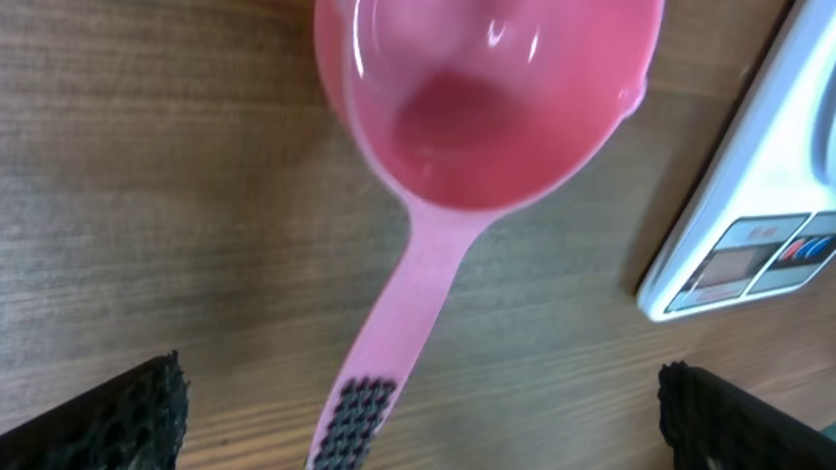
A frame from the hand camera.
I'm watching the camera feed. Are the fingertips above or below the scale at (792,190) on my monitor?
below
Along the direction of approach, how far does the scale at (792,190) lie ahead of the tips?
12.1 cm
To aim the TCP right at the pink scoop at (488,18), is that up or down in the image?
up
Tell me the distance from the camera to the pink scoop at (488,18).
12.5 cm
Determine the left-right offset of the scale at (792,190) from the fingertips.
14.9 cm to the right
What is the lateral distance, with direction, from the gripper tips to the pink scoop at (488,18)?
1.4 cm to the right
